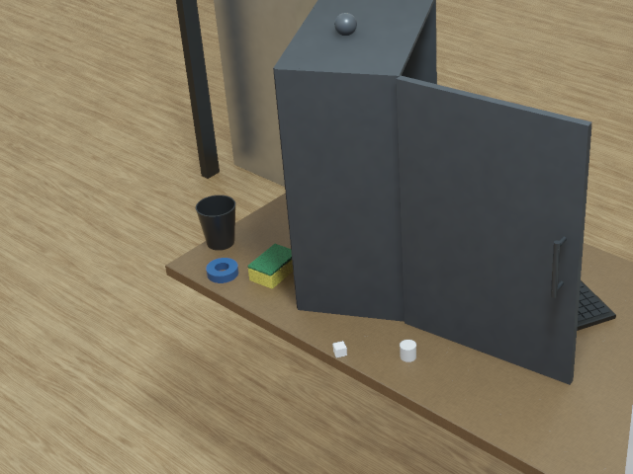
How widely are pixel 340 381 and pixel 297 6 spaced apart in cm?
123.2

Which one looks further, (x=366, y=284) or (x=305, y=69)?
(x=366, y=284)

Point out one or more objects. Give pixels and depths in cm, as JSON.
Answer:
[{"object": "ball", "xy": [345, 24], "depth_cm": 216.0}, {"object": "cylinder", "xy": [407, 351], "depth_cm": 221.9}]

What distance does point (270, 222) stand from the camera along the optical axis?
105.61 inches

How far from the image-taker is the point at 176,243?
12.812 feet

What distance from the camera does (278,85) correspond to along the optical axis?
210.5cm

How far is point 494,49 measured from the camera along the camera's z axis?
499.8cm

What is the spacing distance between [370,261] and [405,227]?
12.2cm

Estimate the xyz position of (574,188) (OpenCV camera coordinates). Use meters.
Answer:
(0.430, -0.082, 1.914)

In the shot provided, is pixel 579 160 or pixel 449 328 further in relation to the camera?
pixel 449 328

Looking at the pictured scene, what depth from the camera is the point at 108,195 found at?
13.787 ft

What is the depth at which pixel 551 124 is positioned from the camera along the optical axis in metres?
1.879

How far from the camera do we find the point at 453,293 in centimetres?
220.5

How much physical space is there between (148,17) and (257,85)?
1772 mm

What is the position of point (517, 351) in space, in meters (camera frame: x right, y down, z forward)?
(0.382, 0.217, 2.180)

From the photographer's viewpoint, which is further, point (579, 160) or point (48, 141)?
point (48, 141)

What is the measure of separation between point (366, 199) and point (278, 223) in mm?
516

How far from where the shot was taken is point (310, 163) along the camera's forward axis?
218.3 cm
